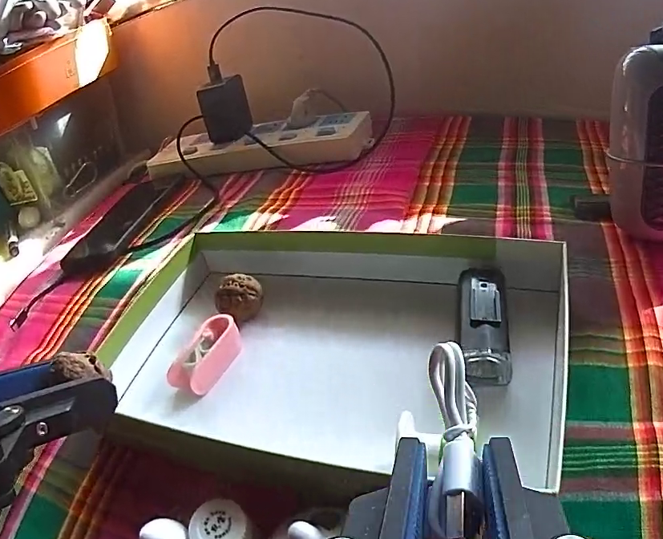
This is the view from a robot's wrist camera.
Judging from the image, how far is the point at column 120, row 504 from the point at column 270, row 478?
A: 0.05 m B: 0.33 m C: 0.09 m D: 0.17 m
C
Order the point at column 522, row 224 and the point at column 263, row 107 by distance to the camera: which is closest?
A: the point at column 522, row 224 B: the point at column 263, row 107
A
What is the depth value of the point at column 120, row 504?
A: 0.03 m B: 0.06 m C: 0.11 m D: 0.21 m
D
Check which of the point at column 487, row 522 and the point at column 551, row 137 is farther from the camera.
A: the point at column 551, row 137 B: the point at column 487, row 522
A
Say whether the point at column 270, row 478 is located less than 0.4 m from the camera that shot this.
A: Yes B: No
A
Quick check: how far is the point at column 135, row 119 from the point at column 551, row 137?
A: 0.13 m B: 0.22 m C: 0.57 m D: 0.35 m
C
